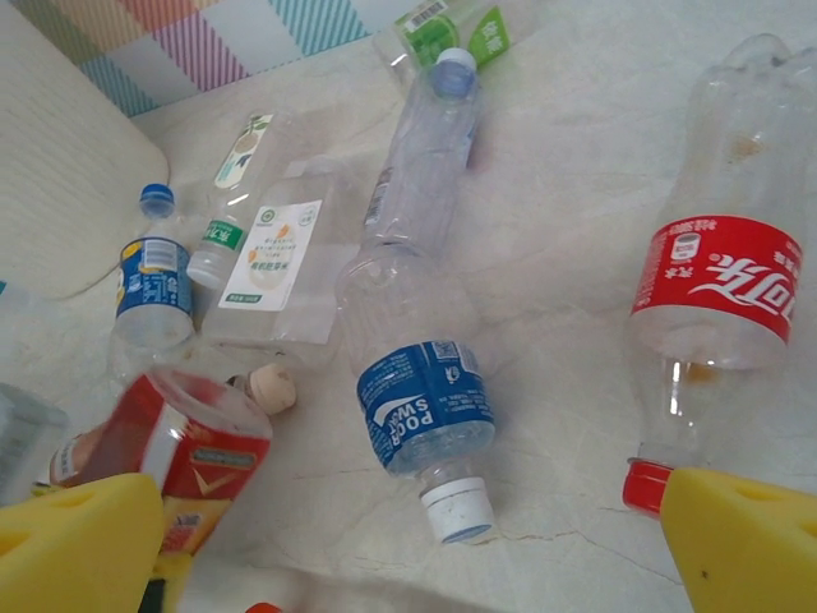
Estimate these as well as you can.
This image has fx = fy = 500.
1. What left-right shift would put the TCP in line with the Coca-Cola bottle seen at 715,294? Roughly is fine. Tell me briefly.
Roughly 0.12 m to the right.
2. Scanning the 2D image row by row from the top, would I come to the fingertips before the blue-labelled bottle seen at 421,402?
No.
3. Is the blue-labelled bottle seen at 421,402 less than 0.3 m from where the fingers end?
yes
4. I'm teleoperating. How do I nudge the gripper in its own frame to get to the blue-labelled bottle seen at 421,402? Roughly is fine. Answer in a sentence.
It's 0.01 m to the right, 0.07 m down and 0.12 m forward.
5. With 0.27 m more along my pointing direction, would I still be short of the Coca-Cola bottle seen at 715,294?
no
